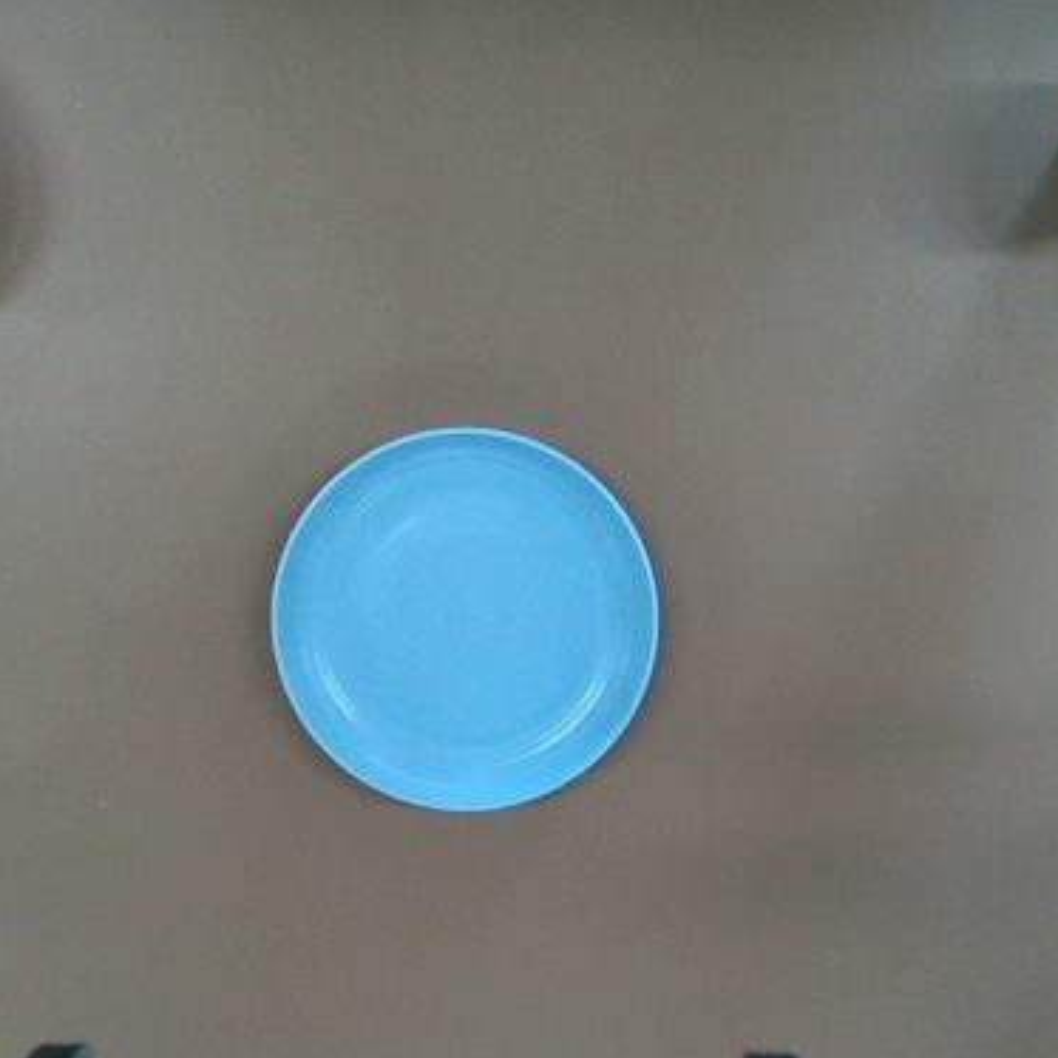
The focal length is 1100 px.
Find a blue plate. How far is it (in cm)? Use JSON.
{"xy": [466, 591], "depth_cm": 58.1}
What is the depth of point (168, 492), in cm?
57.5
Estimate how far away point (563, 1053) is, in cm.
63.7
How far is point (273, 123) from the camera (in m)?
0.54
